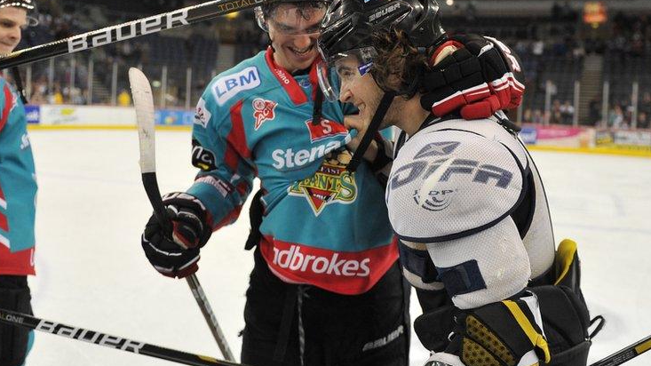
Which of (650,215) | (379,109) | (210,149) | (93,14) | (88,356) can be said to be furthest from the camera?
(93,14)

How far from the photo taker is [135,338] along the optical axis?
9.49ft

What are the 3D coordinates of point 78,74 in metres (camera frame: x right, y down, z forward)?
(-4.85, -2.14, 13.17)

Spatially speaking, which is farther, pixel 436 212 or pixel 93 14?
pixel 93 14

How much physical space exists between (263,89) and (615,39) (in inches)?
794

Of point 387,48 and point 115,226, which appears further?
point 115,226

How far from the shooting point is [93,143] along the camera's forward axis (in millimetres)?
10280

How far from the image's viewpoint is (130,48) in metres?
18.5

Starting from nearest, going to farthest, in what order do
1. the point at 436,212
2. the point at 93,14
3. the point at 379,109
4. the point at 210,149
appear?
1. the point at 436,212
2. the point at 379,109
3. the point at 210,149
4. the point at 93,14

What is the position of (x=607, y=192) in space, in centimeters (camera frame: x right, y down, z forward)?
(306, 10, 747)

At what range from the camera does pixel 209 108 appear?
1.72 meters

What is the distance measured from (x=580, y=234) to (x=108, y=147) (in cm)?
692

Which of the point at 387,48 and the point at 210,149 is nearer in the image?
the point at 387,48

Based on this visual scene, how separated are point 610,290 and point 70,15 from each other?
1867 centimetres

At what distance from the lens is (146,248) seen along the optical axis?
1.60m

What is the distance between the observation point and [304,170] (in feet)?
5.29

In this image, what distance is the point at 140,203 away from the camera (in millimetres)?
5722

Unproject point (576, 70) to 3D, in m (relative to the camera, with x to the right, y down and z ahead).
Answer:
(6.73, -3.01, 18.33)

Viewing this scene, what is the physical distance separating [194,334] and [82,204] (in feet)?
9.74

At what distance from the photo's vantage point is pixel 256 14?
1.68 meters

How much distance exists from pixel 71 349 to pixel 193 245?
4.66 feet

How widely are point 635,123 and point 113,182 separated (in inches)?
427

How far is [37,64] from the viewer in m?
13.5
